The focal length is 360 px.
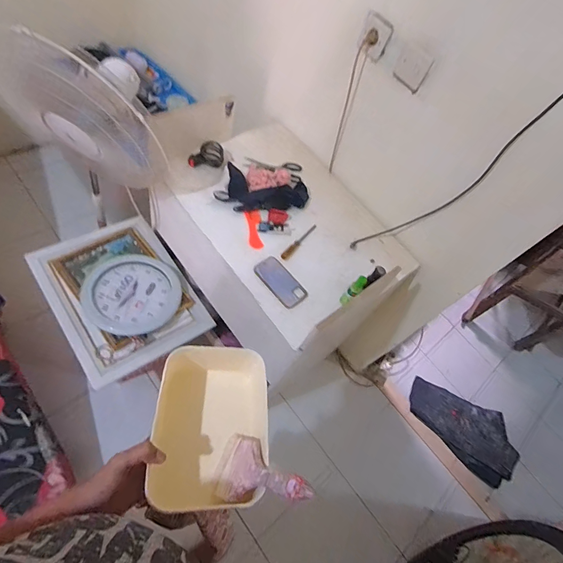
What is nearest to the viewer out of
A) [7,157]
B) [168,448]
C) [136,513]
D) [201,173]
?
[168,448]

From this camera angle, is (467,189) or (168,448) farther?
(467,189)

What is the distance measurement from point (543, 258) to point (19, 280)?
2.616 meters

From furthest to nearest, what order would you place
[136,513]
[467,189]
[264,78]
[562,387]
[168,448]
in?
[562,387] > [264,78] > [467,189] > [136,513] > [168,448]

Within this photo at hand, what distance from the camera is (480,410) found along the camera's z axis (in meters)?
1.813

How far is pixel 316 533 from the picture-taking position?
4.455ft

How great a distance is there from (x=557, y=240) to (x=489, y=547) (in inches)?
50.60

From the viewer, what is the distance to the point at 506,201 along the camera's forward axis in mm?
888

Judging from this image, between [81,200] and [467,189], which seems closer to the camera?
[467,189]

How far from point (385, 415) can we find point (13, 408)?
1.423 m

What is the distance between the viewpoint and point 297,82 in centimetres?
127.4

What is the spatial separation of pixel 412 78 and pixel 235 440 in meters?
0.945

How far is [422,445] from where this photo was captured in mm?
1719

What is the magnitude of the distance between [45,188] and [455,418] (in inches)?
97.61

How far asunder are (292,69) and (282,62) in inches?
1.99

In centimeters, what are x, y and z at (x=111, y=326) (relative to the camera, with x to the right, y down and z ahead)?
(-52.4, 13.9, 110.4)

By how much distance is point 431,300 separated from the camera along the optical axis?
3.913 feet

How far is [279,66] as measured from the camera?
4.211 ft

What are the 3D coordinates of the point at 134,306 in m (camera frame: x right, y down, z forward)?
(-0.465, 0.078, 1.132)

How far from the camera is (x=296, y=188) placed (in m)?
1.135

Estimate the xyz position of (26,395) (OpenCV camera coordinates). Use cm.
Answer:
(-74.5, 33.4, 104.8)

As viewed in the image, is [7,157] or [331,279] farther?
[7,157]

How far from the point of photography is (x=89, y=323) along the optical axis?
3.630 ft
